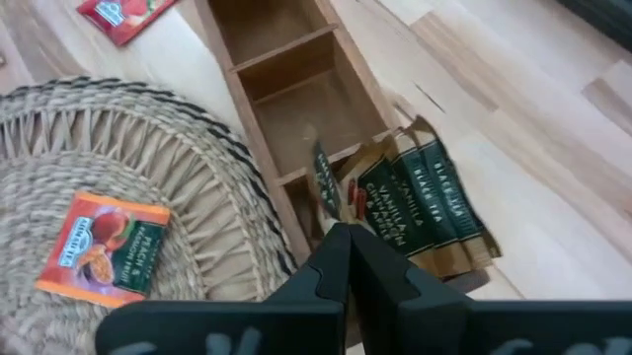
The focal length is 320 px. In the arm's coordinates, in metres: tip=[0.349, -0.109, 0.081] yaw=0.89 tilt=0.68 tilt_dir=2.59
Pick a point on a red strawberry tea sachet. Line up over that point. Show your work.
Red strawberry tea sachet: pixel (121, 16)
Going straight down, the gripper lands at: (349, 255)
Error right in the image: about -0.189 m
Error up in the image: about 0.200 m
Image right, in the arm's axes = (cos(yaw), sin(yaw)) = (cos(0.89), sin(0.89)) = (0.629, 0.777)
Image up, in the arm's axes = (-sin(yaw), cos(yaw)) = (-0.777, 0.629)
Move = error right * image right + error up * image up = -0.189 * (0.629, 0.777) + 0.200 * (-0.777, 0.629) = (-0.274, -0.021) m
New position = tip + move = (0.349, -0.109) + (-0.274, -0.021) = (0.075, -0.130) m
Length of the move = sqrt((-0.274)^2 + (-0.021)^2) = 0.275 m
Lined up already (within 0.02 m)? 0.275 >= 0.02, so no
